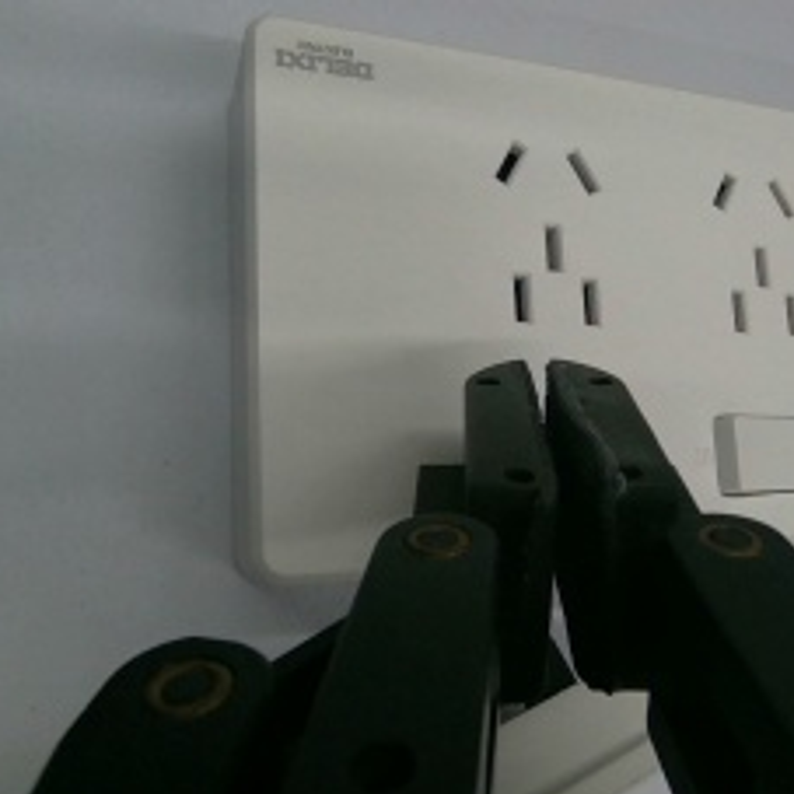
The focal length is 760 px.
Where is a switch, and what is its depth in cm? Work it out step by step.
Location: (781, 456)
Opposite edges: (780, 417), (780, 491)
Span in pixels = 491 - 417 = 74 px
True span ≈ 1.3 cm
Distance = focal length * true span / span in pixels = 760 * 1.3 / 74 = 13.4 cm
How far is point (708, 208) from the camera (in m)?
0.142
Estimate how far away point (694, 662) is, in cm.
6.8
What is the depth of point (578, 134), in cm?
13.4
